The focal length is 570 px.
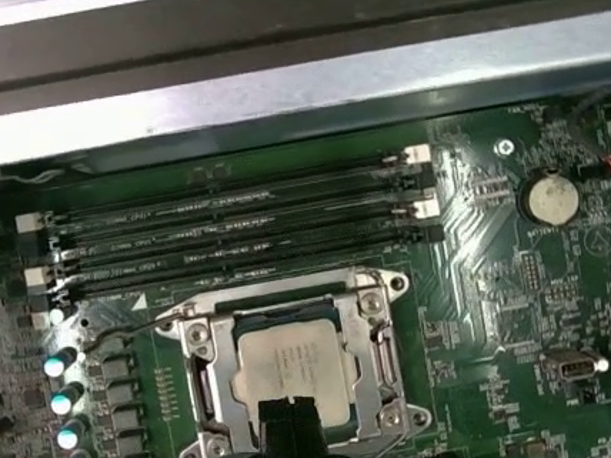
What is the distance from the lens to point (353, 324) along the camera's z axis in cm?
22.5

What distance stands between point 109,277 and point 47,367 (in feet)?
0.135

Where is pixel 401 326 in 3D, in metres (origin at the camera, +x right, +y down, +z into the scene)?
(0.038, 0.039, 0.234)

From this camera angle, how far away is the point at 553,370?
23.7 cm

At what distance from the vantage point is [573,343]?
242 mm

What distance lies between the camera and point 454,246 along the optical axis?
235mm

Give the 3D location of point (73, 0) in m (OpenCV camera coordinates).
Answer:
(-0.103, -0.102, 0.239)

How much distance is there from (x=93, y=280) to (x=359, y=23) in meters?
0.176

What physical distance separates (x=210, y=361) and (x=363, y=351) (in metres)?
0.060

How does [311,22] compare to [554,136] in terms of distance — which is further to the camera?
[554,136]

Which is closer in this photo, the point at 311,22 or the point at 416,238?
the point at 311,22

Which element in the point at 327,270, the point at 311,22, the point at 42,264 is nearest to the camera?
the point at 311,22

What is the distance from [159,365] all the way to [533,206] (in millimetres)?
161

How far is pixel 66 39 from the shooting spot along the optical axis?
72 mm

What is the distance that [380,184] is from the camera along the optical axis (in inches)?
8.92

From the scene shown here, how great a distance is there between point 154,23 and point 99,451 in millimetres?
202

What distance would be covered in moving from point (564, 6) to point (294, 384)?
17.4 centimetres

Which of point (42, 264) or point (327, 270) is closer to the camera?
point (42, 264)

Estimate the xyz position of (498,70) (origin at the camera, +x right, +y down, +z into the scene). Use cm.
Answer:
(2.7, -2.2, 8.0)

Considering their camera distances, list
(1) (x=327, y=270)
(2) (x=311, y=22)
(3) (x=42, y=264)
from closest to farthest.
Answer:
1. (2) (x=311, y=22)
2. (3) (x=42, y=264)
3. (1) (x=327, y=270)

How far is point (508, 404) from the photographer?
240 mm

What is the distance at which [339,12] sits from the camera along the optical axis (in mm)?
76

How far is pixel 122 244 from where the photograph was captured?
0.722 ft
